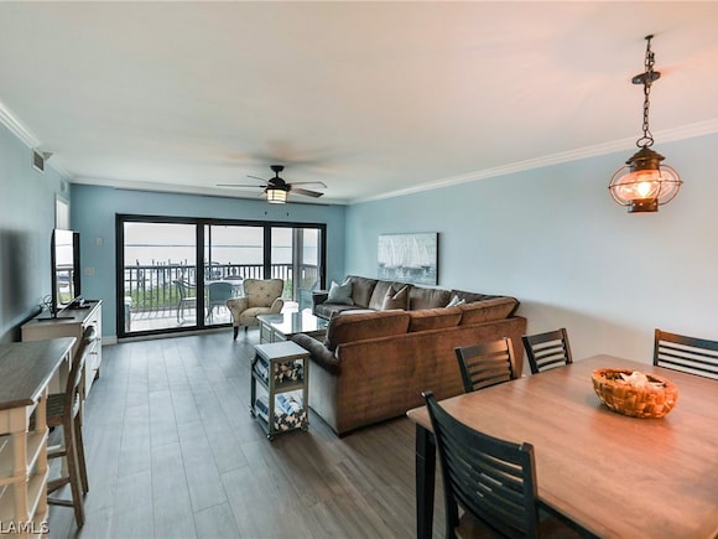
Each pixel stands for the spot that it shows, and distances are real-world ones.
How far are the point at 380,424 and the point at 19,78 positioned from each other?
3.51 meters

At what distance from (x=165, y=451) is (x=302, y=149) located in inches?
115

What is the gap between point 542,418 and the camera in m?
1.59

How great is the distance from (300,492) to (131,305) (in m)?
5.10

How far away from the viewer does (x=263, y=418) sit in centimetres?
304

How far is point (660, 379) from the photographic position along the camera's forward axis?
5.83 ft

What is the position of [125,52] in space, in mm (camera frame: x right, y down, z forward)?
(-1217, -1129, 1880)

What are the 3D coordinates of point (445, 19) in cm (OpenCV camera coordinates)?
(38, -109, 159)

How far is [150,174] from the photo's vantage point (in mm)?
5093

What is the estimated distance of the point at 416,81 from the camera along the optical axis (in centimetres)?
218

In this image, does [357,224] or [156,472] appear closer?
[156,472]

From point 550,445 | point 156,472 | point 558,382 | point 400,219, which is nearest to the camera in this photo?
point 550,445

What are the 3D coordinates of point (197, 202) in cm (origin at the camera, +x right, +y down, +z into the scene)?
(-281, -116, 628)

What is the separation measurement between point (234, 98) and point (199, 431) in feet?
8.54

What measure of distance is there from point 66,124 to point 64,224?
2577 mm

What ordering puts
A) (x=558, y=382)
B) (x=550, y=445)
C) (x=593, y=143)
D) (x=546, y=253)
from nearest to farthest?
(x=550, y=445)
(x=558, y=382)
(x=593, y=143)
(x=546, y=253)

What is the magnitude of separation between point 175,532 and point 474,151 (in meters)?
3.88

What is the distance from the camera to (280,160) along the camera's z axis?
4162 mm

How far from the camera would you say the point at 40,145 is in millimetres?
3546

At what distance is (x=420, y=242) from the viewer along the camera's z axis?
578 centimetres

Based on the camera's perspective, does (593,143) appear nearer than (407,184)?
Yes

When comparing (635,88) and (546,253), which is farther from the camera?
(546,253)

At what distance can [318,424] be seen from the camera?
3158 millimetres
